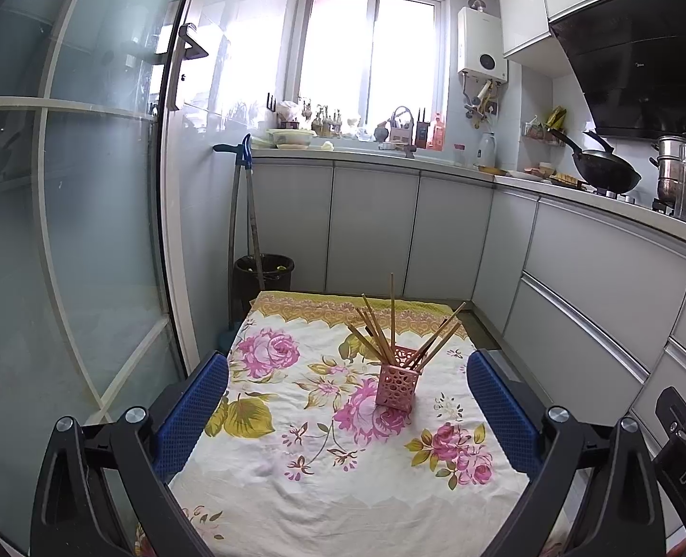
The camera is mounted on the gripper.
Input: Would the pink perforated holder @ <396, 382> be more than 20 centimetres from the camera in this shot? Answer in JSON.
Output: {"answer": true}
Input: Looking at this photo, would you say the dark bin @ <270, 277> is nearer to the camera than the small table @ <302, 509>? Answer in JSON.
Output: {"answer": false}
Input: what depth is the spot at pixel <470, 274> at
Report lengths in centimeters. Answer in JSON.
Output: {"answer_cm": 146.7}
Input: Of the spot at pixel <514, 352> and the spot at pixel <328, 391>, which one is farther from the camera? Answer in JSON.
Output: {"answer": "spot at pixel <514, 352>"}
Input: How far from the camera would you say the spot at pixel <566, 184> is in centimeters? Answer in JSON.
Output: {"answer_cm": 107.9}
